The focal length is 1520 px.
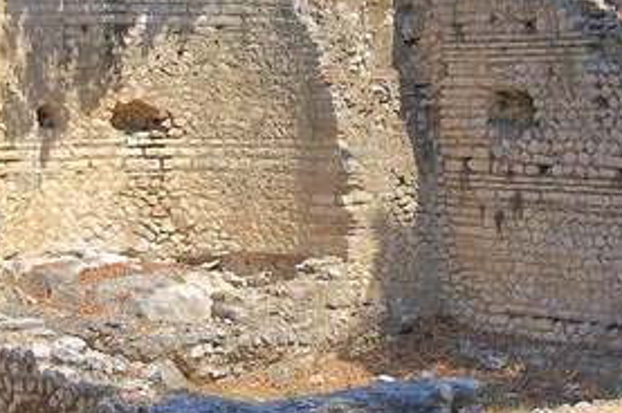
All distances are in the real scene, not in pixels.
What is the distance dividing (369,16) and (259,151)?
1.88m

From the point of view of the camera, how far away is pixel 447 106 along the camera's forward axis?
1587 centimetres

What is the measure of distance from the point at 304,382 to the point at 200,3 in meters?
4.60

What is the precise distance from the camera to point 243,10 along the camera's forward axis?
16.5 metres

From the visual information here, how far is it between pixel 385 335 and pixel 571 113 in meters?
3.04

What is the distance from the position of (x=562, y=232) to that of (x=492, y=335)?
1401 millimetres

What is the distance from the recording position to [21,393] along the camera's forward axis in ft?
36.1

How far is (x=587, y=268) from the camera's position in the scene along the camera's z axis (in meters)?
14.7

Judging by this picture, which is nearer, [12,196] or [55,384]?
[55,384]

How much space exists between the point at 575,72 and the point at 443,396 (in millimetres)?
6574

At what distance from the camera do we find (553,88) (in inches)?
585

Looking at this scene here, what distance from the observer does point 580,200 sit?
48.4 ft

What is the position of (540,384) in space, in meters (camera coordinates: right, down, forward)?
(2.09, 1.63, 14.01)

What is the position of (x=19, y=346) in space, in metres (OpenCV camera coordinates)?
(-2.15, 1.03, 11.22)

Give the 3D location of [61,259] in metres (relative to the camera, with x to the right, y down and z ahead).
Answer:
(-2.62, 0.55, 15.99)

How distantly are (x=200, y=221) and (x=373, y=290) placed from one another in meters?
2.17

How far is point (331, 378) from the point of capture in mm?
14529

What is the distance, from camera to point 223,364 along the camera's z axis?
14.1 m

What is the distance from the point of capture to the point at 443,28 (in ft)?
52.1

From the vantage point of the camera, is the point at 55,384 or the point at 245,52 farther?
the point at 245,52
